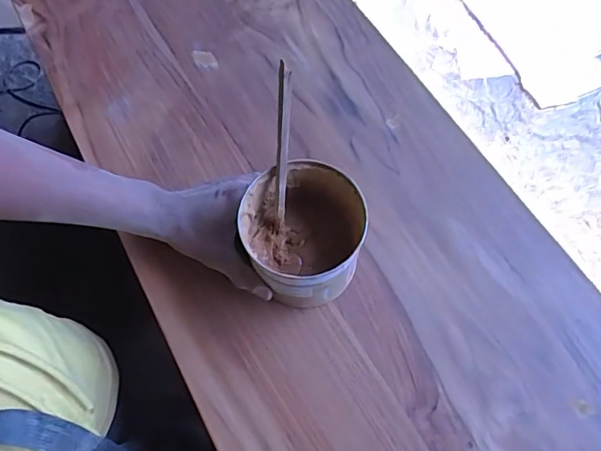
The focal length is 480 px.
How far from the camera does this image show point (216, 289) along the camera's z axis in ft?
1.54

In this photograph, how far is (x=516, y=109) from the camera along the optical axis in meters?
1.60

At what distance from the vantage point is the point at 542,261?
0.49 meters

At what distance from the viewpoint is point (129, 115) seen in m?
0.57

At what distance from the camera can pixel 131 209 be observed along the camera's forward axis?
43.5cm

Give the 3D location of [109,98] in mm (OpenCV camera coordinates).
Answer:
(-228, -151, 570)

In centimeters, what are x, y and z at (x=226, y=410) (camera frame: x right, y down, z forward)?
(-6.8, 17.0, 44.0)

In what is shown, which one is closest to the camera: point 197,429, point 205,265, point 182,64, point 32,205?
point 32,205

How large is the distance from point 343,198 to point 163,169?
220 millimetres

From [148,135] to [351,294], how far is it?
29.6 centimetres

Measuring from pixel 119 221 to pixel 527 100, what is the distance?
1.55 meters

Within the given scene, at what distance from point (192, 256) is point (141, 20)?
0.35m

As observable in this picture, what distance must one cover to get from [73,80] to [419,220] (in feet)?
1.43

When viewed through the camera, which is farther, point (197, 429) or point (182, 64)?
point (197, 429)

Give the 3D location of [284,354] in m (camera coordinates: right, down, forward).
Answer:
(-0.015, 0.122, 0.453)

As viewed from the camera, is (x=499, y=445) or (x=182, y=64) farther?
(x=182, y=64)

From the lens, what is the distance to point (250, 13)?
0.62 m

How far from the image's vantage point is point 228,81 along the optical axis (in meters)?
0.57

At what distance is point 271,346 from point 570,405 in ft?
0.90

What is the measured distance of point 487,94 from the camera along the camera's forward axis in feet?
5.34

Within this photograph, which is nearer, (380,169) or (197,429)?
(380,169)

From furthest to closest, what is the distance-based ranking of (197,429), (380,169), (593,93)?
(593,93) → (197,429) → (380,169)

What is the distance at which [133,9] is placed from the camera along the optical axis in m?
0.63
